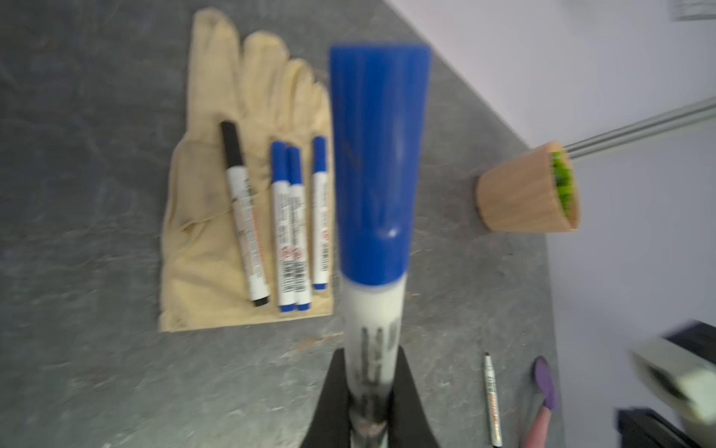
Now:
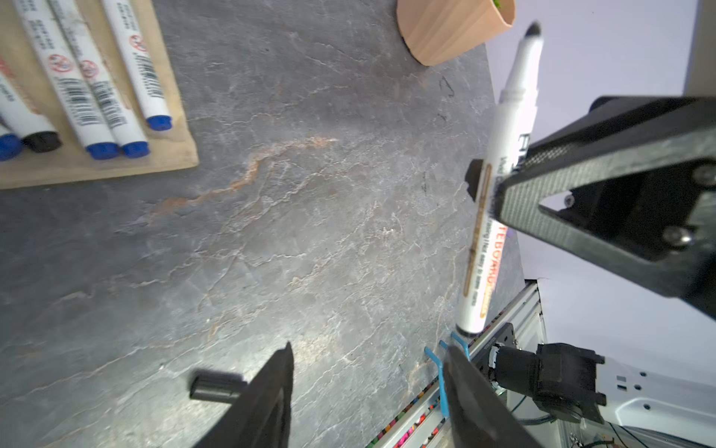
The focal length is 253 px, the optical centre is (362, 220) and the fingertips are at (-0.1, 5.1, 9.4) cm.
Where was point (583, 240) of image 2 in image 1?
out of view
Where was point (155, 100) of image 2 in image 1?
[323, 272]
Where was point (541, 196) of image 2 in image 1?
out of view
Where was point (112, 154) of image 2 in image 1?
[290, 309]
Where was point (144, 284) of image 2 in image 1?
[274, 409]
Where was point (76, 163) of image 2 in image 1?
[269, 313]
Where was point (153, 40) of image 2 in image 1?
[333, 233]
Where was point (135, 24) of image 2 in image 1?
[327, 223]
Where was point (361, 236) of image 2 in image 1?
[423, 387]
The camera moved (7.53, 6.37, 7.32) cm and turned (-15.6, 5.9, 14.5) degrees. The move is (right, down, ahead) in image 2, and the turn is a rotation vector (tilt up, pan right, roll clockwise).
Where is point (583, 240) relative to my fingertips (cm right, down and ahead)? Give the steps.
Same point in image 1: out of view, so can't triangulate
Depth ≈ 9.6 cm
Right of the camera = (x − centre x) × depth ÷ focal length = (583 − 362) × 9.6 ÷ 253 = 8.4 cm
Down from the camera = (y − centre y) × depth ÷ focal length = (240 − 220) × 9.6 ÷ 253 = 0.8 cm
Offset = (right, down, depth) − fingertips = (8.4, 0.8, 9.6) − (-0.1, 5.1, 9.4) = (8.5, -4.3, 0.2) cm
Between the fingers? no
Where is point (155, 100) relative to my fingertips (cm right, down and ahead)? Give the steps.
Same point in image 1: (323, 272)
Lens distortion: small
With the camera's turn undone = (323, 272) rotated by (15.6, -5.9, -14.5) degrees = (303, 215)
Shift in x = 303 − 155 = 148 px
Pixels from centre = 303 − 362 = -59 px
Depth = (focal length × move right − pixels from centre × move ahead) ÷ shift = (253 × 7.53 − (-59) × 7.32) ÷ 148 = (1905.09 − (-431.88)) ÷ 148 = 2336.97 ÷ 148 = 15.8 cm
Right of the camera ≈ -13.1 cm
Down from the camera ≈ -7.0 cm
Offset = (right, down, depth) − fingertips = (-13.1, -7.0, 15.8) − (-0.1, 5.1, 9.4) = (-13.0, -12.1, 6.4) cm
Between the fingers? no
